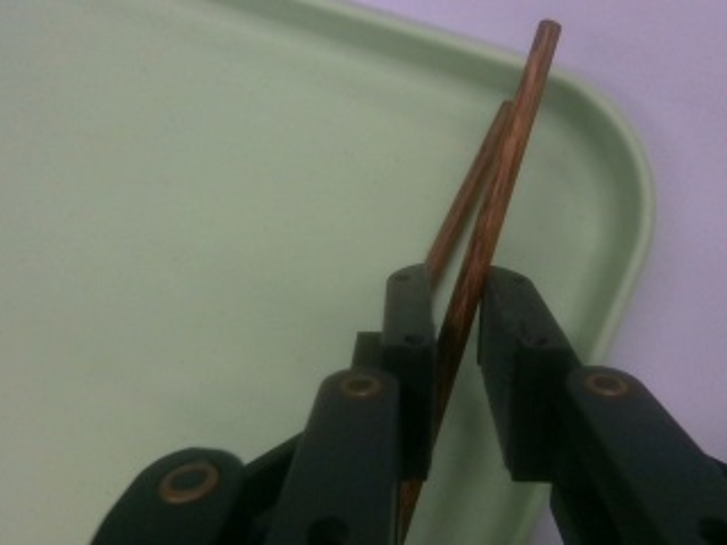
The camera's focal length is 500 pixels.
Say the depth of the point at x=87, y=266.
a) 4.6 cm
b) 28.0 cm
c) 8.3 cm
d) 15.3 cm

d)

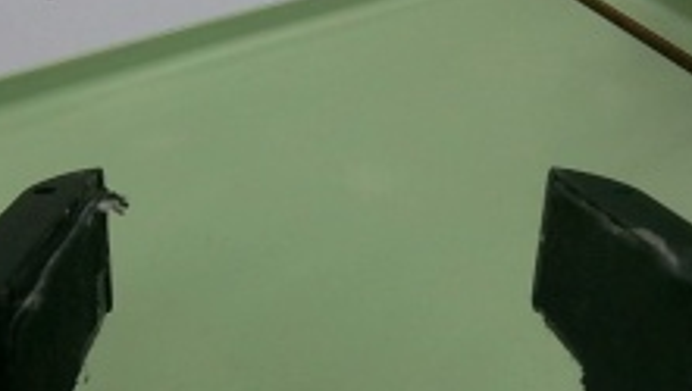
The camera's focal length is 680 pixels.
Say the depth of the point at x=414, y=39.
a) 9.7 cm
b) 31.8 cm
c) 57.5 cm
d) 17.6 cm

b)

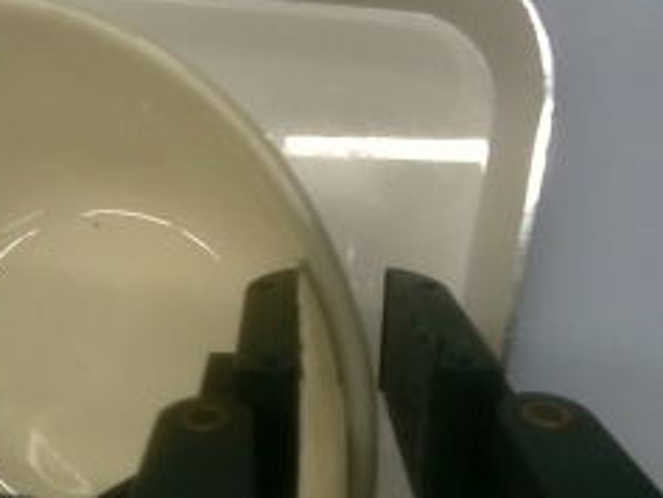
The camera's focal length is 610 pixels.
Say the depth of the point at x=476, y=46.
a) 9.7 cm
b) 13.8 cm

b)

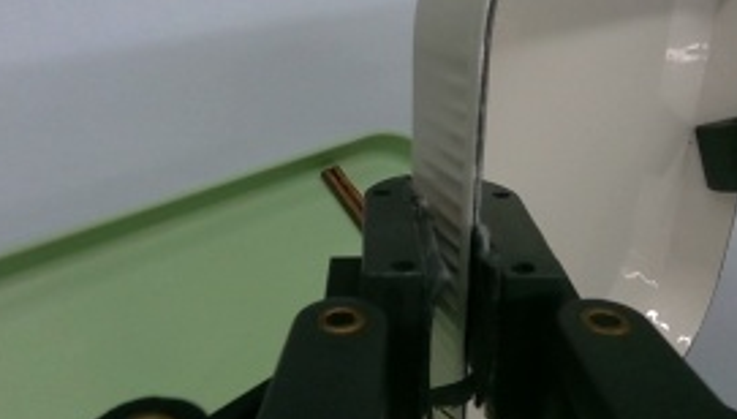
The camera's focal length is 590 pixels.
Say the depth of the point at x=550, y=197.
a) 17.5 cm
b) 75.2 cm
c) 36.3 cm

a)

